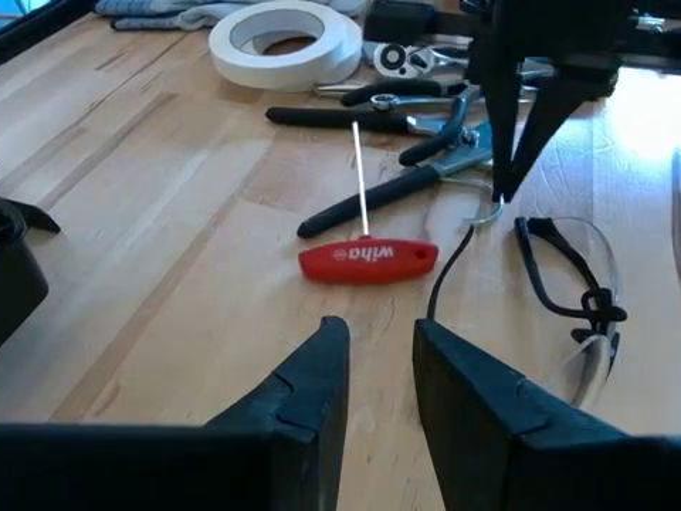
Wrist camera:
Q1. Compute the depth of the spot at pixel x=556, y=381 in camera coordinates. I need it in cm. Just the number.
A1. 22.1

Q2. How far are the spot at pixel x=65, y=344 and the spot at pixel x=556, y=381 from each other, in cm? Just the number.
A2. 24.9

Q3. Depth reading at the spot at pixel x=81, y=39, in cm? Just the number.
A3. 47.6

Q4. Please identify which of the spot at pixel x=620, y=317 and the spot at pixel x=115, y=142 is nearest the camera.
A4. spot at pixel x=620, y=317

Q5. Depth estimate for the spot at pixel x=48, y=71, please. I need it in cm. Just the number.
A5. 43.0

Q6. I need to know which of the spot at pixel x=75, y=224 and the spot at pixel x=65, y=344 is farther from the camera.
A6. spot at pixel x=75, y=224

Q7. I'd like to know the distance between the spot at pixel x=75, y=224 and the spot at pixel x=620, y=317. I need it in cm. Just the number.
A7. 31.2

